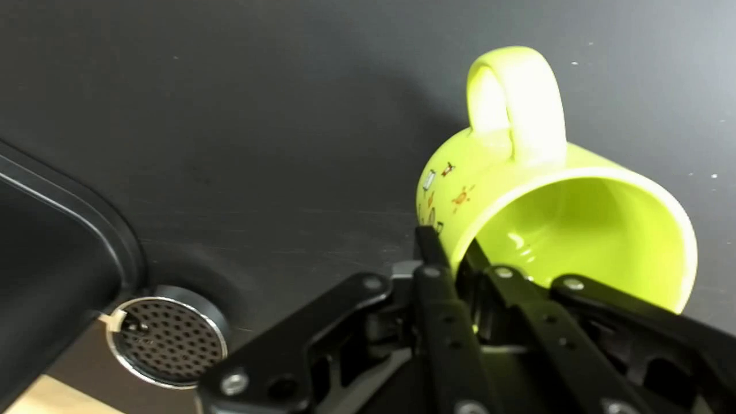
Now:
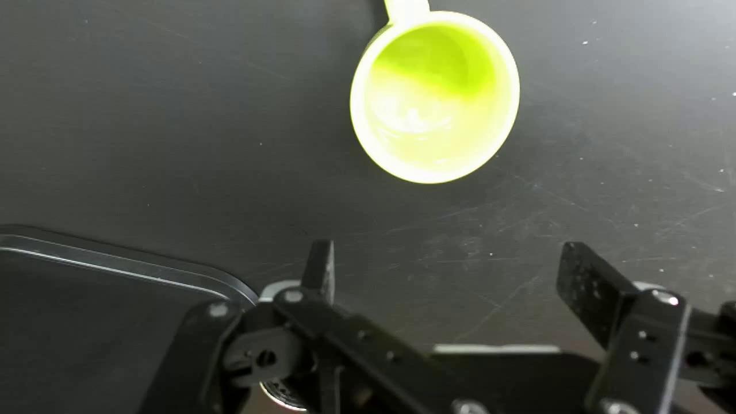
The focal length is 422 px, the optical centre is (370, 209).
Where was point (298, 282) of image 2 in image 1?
[184, 235]
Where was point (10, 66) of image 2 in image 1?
out of view
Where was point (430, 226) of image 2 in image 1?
[350, 218]
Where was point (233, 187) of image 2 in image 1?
[133, 101]
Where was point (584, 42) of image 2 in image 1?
[575, 63]
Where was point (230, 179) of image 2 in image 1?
[131, 89]
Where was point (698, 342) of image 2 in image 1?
on the gripper
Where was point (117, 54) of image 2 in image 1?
out of view
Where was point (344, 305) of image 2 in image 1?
[232, 277]
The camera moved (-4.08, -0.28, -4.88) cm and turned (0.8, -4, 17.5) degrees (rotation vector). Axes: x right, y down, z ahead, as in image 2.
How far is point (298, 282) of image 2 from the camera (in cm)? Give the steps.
In image 1: (184, 235)
Lens distortion: small
With the camera's turn undone = (184, 235) rotated by (-0.8, 4, -17.5) degrees = (234, 289)
Shift in x = 234 - 298 = -64 px
Pixels from centre = 234 - 370 = -136 px
Depth = (focal length * move right - pixels from centre * move ahead) / shift = (422 * (-4.08) - (-136) * (-4.88)) / (-64) = (-1721.76 - 663.68) / (-64) = -2385.44 / (-64) = 37.3 cm
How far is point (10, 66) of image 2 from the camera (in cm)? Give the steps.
In image 1: out of view, so can't triangulate
Depth by eye ≈ 29.7 cm
